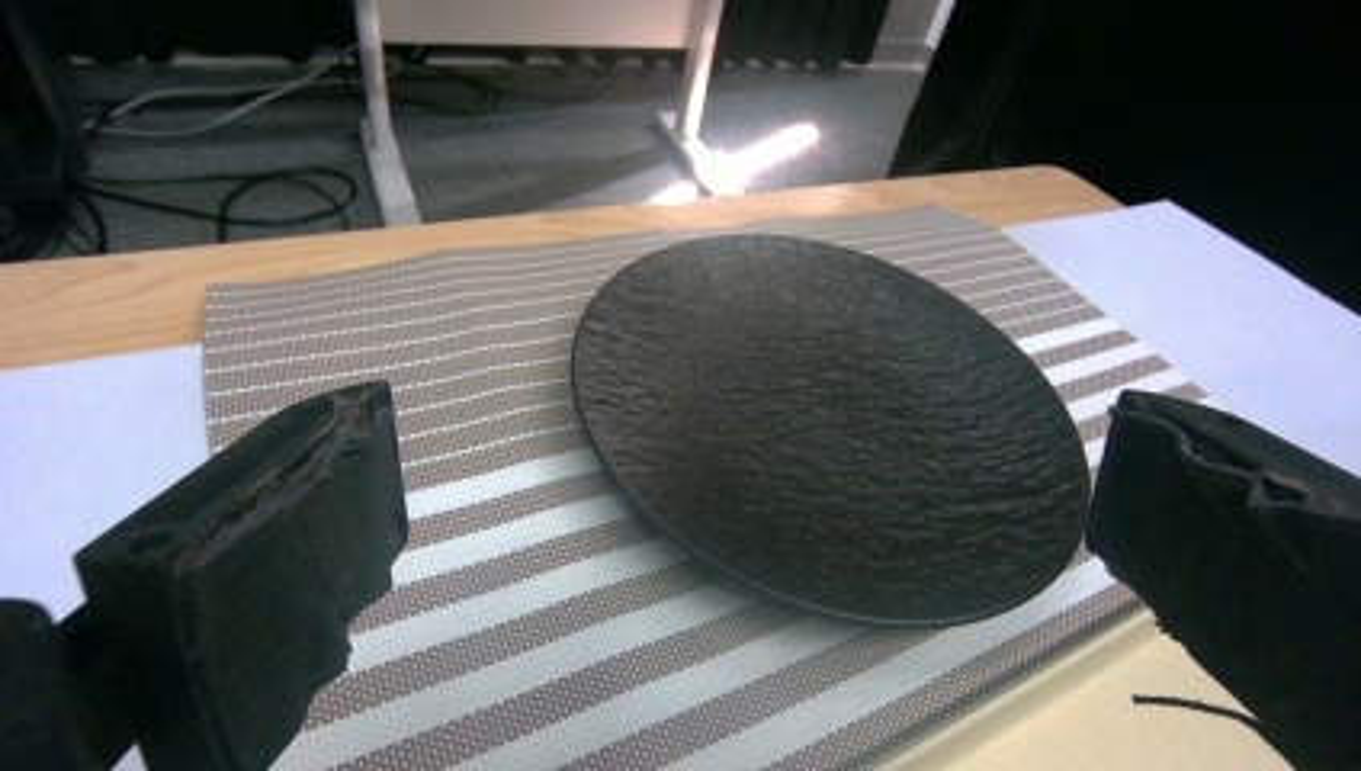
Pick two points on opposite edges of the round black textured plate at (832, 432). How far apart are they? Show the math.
Actual size ≈ 20.1 cm
Edges: (588, 308), (1073, 550)
Apparent size = √((1073 − 588)² + (550 − 308)²) = 542 px
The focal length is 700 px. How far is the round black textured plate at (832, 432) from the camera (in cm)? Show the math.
Distance from the camera = focal length × actual size / apparent size = 700 × 20.1 / 542 = 26.0 cm
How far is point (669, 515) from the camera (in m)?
0.22
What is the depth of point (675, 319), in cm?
30.4
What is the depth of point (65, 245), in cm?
119.3
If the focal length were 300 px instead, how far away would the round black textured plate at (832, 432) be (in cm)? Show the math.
Distance from the camera = focal length × actual size / apparent size = 300 × 20.1 / 542 = 11.1 cm
